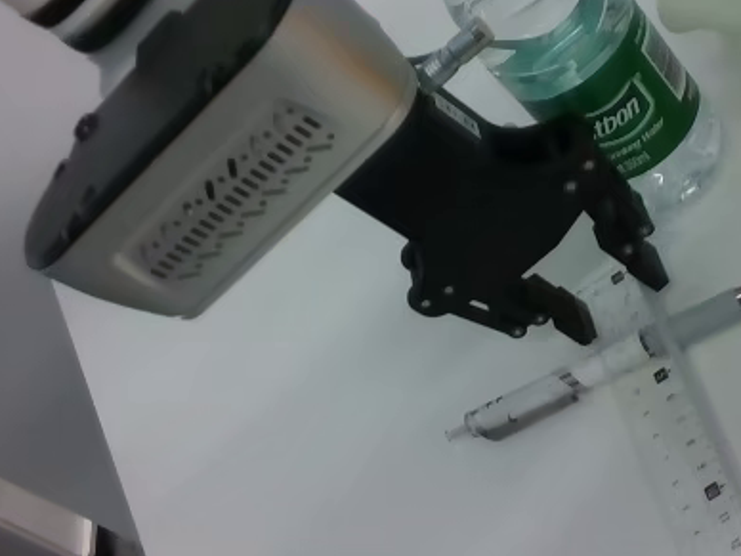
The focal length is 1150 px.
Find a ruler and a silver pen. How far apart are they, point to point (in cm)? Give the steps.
Ruler: at (663, 404), depth ~ 42.2 cm
Silver pen: at (514, 411), depth ~ 45.2 cm
Gap across the image ~ 5.5 cm
Depth gap = 45.2 - 42.2 = 3.0 cm
Straight-line distance = sqrt(gap across the image**2 + depth gap**2) = sqrt(5.5**2 + 3.0**2) = 6.3 cm
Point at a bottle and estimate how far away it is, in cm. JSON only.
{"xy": [575, 48], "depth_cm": 41.7}
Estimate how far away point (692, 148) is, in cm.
46.1
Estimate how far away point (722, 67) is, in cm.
50.9
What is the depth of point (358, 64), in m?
0.27
